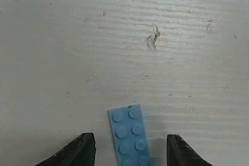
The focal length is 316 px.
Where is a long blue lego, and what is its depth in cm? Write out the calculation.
Location: (130, 138)
Edges: (113, 142), (146, 135)
Span in pixels = √((146 - 113)² + (142 - 135)²) = 34 px
Actual span ≈ 1.6 cm
Distance from the camera = focal length × actual span / span in pixels = 316 × 1.6 / 34 = 14.9 cm
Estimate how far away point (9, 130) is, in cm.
14.8
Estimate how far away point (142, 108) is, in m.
0.16
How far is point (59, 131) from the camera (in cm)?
15.1
